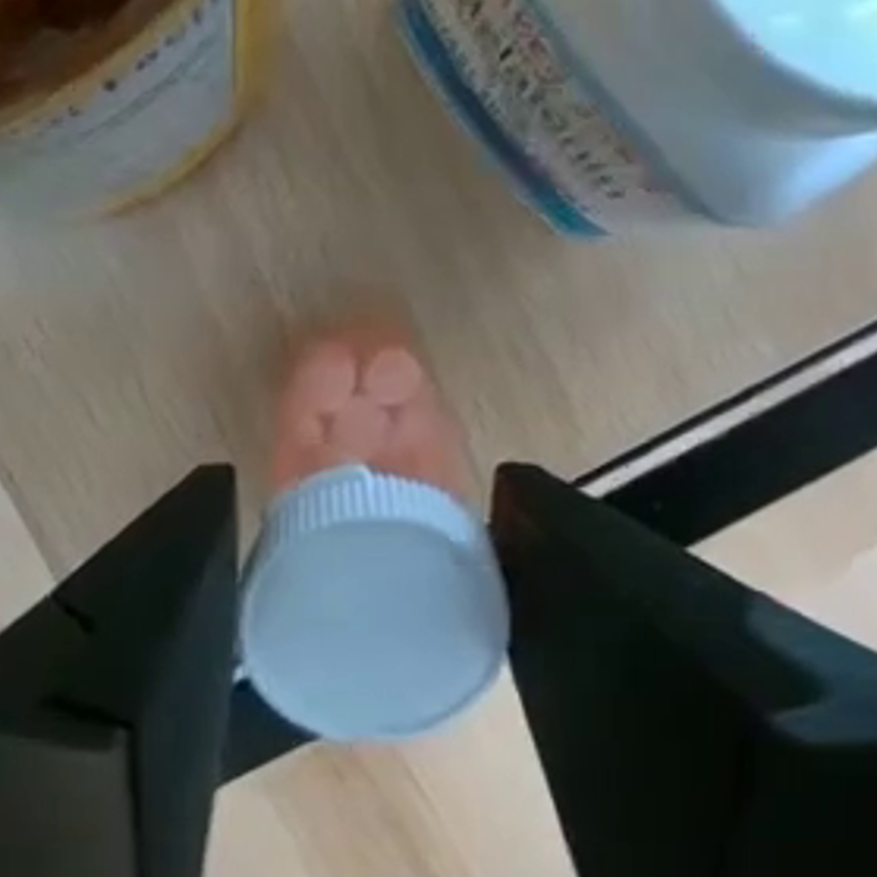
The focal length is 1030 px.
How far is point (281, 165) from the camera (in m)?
0.156
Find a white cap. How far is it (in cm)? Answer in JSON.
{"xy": [372, 586], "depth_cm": 9.9}
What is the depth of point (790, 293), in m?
0.162
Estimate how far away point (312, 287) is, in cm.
15.8
